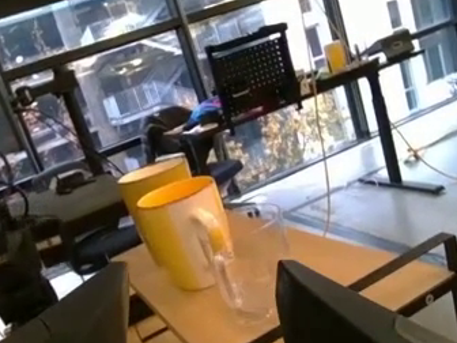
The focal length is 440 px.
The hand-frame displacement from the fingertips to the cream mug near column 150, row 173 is 31 mm left, 100 mm down and 421 mm forward.
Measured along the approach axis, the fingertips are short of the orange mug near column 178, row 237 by 304 mm.
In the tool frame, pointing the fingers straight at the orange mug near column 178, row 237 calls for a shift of 1 mm right and 131 mm down.
